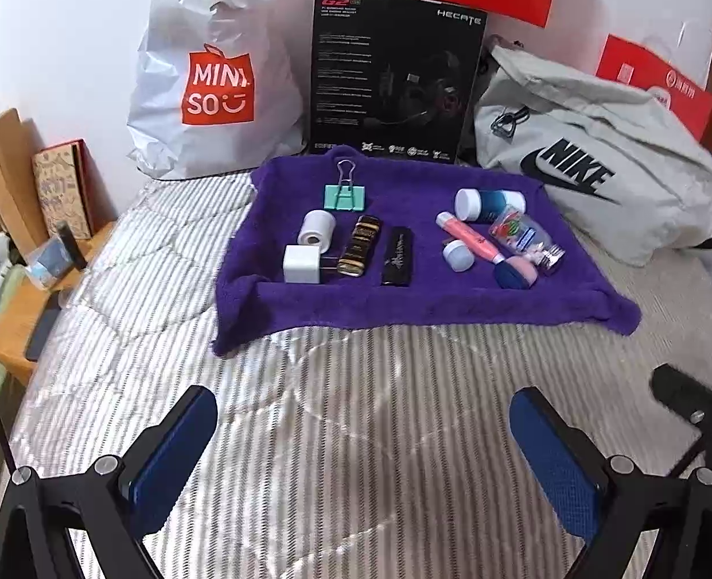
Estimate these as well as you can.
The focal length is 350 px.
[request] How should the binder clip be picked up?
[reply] Gently by its body or wire handles
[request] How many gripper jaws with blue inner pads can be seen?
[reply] Two
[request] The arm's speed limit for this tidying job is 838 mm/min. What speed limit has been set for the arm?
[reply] 838 mm/min
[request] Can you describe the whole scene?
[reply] Small items, including a binder clip, a white roll and several tubes, lie on a purple cloth spread over a striped bedcover. Behind them are a Miniso bag, a black Hecate box and a pale Nike bag. Black gripper jaws reach in from the bottom of the view.
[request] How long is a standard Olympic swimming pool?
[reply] A standard Olympic swimming pool is 50 metres long.
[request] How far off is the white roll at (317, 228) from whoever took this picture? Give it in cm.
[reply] Its depth is about 30.6 centimetres.
